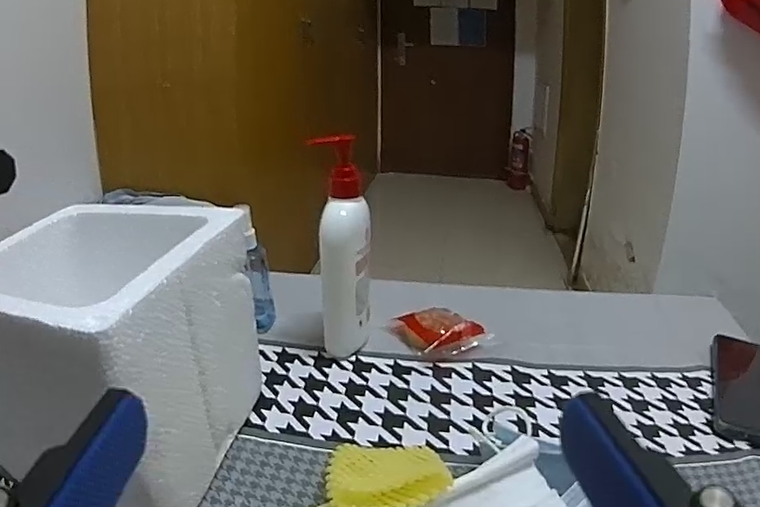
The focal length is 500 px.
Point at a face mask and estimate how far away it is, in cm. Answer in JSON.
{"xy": [523, 454], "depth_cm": 27.1}
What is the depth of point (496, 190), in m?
3.610
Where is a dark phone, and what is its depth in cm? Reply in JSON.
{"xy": [748, 389], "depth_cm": 34.6}
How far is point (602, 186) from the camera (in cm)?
184.5
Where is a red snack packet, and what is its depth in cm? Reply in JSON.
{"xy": [437, 331], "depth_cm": 45.7}
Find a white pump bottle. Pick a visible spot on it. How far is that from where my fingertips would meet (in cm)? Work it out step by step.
Where the fingertips would meet: at (356, 387), depth ≈ 12.9 cm
White pump bottle: at (345, 258), depth ≈ 42.4 cm
Forward = object depth − fingertip depth = 42.4 − 12.9 = 29.5 cm
Right of the fingertips ≈ -0.6 cm
Down from the fingertips ≈ -2.9 cm
Distance = √(forward² + right² + down²) = √(29.5² + (-0.6)² + (-2.9)²) = 29.6 cm
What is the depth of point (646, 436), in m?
0.334
